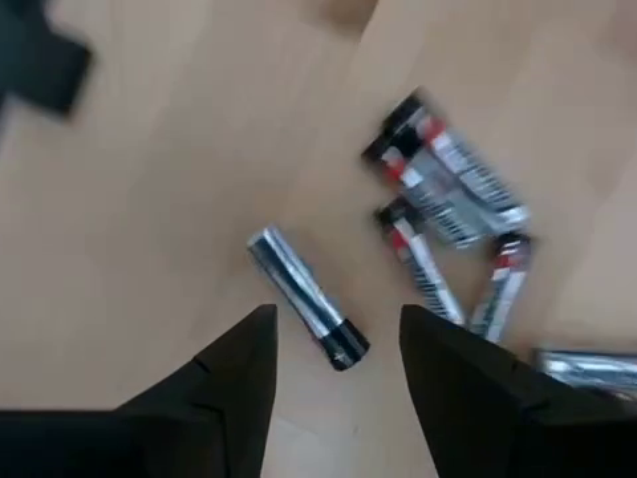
> Looking through the gripper camera, what's the vertical distance between the gripper's aim line and the slim dark cylindrical battery located at <337, 333>? Measure in millimetres.
down 19 millimetres
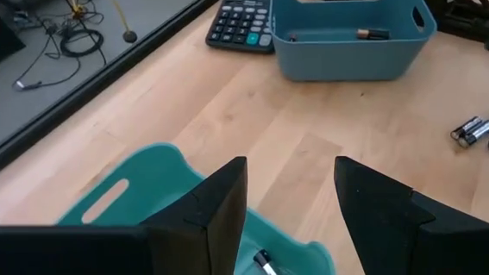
> Looking through the gripper camera, what's the vertical distance between the gripper's aim line and the teal bin located at <327, 56>? Measure in millimetres.
up 13 millimetres
